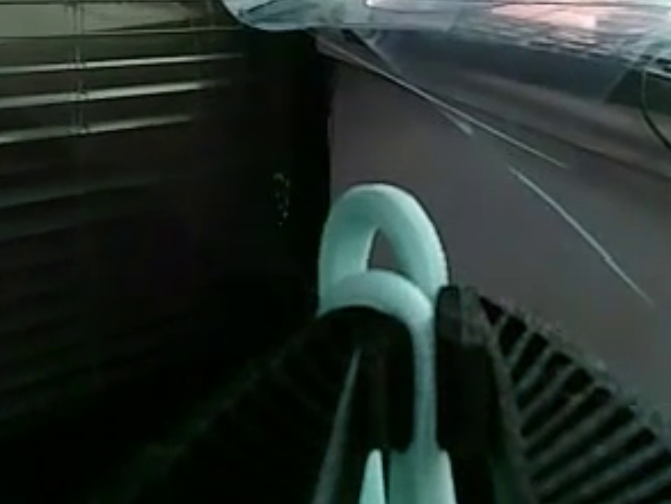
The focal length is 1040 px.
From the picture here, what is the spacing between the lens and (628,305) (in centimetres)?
62.9

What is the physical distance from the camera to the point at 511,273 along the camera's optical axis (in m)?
0.707

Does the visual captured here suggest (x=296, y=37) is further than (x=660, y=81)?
Yes

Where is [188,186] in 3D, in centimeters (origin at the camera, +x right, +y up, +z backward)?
(-10.8, 4.9, -79.6)

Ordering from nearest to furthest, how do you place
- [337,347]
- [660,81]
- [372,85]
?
1. [337,347]
2. [660,81]
3. [372,85]

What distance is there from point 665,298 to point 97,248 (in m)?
0.400

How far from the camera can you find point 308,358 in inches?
4.85

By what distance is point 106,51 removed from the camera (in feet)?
2.367

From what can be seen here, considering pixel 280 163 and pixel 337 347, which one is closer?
pixel 337 347

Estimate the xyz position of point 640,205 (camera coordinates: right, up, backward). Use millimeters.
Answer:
(178, 26, -594)

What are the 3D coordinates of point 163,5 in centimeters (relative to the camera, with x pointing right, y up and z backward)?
(-12.0, 17.3, -73.5)

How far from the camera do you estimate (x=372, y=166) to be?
31.38 inches

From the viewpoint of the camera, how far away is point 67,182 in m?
0.741

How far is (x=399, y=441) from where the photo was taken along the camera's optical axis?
13.3 cm

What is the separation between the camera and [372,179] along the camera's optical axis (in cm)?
80.2

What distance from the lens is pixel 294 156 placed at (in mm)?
840

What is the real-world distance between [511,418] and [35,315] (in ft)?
2.260

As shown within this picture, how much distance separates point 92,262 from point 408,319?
0.663 meters

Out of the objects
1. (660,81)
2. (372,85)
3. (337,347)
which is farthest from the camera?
(372,85)

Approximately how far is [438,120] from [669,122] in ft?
0.645

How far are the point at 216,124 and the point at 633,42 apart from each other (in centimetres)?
33.2
